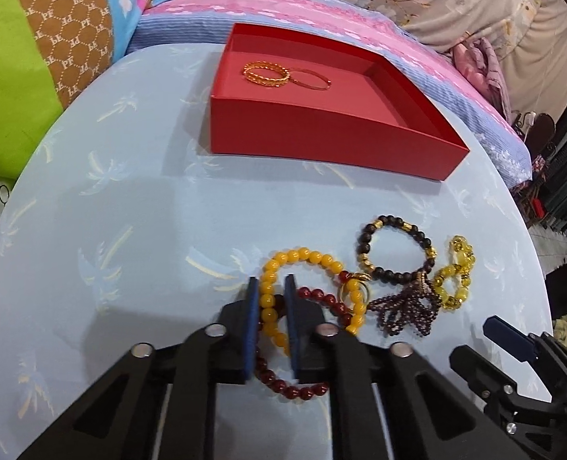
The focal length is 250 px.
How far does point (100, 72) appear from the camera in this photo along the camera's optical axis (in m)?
0.214

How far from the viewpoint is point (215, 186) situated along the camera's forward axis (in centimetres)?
15.8

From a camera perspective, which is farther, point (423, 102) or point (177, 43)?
point (177, 43)

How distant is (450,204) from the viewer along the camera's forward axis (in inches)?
8.31

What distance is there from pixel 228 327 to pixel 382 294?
105 millimetres

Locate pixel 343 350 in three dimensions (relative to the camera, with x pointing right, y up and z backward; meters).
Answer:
(0.020, -0.039, -0.070)

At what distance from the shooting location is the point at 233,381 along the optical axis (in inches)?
2.62

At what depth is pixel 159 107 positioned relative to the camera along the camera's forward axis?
18.9cm

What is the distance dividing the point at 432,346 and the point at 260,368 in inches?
4.70

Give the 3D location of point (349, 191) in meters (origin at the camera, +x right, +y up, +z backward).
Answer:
(0.052, 0.030, -0.183)

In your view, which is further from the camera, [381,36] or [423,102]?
[381,36]

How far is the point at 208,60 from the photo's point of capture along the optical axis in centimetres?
25.6

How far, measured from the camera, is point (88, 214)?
124mm

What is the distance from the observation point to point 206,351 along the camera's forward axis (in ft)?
0.219

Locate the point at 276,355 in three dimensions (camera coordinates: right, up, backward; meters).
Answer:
(-0.003, -0.066, -0.116)

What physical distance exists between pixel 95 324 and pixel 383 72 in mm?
450

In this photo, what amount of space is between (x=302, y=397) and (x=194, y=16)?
0.528m

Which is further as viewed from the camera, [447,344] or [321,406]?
[447,344]

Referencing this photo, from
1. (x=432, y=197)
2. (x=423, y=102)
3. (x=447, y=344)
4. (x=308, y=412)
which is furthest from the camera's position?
(x=423, y=102)

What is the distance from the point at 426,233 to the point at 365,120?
10.6 cm

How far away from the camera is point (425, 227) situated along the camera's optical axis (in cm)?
18.5

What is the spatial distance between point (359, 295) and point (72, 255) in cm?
17.7

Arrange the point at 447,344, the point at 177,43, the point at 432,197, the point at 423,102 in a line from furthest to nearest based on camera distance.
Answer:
the point at 177,43
the point at 423,102
the point at 432,197
the point at 447,344
